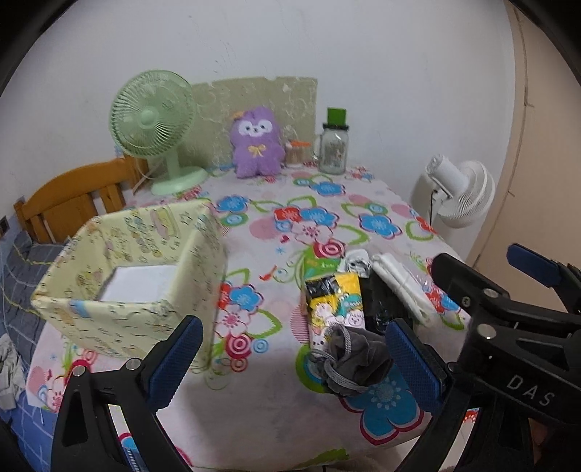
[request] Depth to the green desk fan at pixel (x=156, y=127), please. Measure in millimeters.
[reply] 357 mm
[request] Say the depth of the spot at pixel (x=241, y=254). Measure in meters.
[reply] 0.312 m
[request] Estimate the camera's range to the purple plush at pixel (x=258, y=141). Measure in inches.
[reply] 20.4 in
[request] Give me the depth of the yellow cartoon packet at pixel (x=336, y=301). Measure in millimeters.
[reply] 196 mm
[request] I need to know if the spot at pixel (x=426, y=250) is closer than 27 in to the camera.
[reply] yes
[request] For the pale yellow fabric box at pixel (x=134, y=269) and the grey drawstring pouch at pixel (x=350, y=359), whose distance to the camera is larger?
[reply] the pale yellow fabric box
